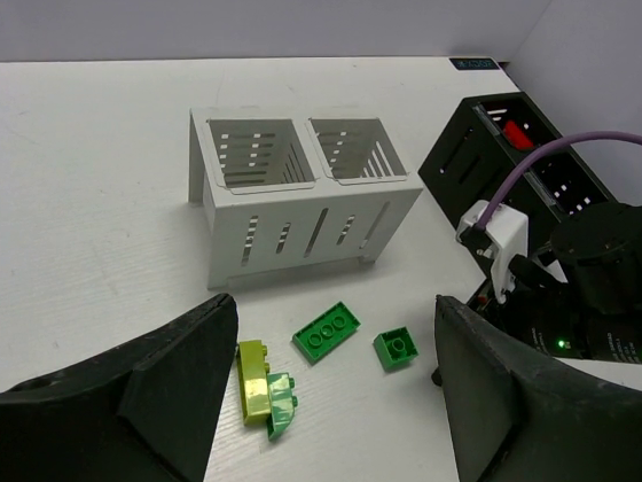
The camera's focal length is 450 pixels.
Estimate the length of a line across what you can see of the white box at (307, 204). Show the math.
Physical size ~ 14.8 cm
Edges: (292, 110), (317, 261)
Size in the image = sqrt((317 - 292)**2 + (261 - 110)**2) = 153 px
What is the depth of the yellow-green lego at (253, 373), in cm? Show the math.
Physical size ~ 6.7 cm
Edges: (249, 341), (260, 422)
Size in the image = sqrt((260 - 249)**2 + (422 - 341)**2) = 82 px
Depth = focal length * physical size / size in the image = 450 * 6.7 / 82 = 36.8 cm
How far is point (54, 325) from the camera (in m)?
0.377
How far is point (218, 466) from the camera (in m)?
0.359
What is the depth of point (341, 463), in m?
0.389
